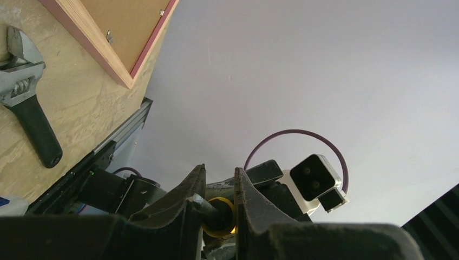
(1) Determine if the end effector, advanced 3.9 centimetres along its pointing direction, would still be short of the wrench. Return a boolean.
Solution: True
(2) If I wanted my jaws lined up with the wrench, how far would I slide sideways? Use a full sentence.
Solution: The lateral shift required before the jaws line up with the wrench is 13.9 centimetres to the left.
